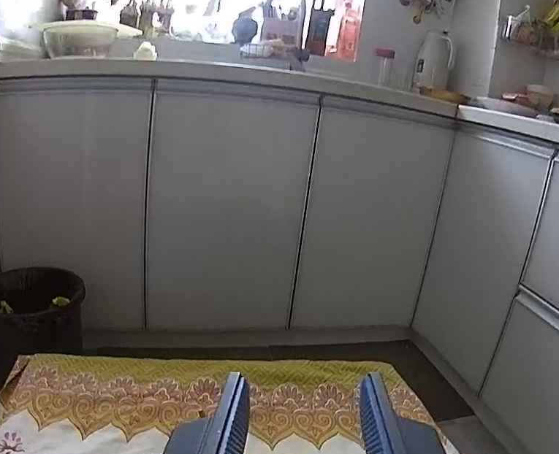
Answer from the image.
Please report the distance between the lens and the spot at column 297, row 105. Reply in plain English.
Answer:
The camera is separated from the spot at column 297, row 105 by 108 cm.
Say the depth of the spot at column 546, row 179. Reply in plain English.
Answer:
Measured from the camera, the spot at column 546, row 179 is 85 cm away.
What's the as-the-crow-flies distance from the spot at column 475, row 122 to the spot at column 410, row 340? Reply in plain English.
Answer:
The straight-line distance between the spot at column 475, row 122 and the spot at column 410, row 340 is 72 cm.
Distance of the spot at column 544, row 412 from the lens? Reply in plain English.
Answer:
As far as I can tell, the spot at column 544, row 412 is 79 cm from the camera.
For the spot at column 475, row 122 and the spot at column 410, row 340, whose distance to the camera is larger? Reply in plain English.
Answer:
For the spot at column 475, row 122 versus the spot at column 410, row 340, the deeper object is the spot at column 410, row 340.
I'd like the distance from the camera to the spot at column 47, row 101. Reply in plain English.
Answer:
Measured from the camera, the spot at column 47, row 101 is 93 cm away.
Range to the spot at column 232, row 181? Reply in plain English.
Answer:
Seen from the camera, the spot at column 232, row 181 lies at a depth of 110 cm.
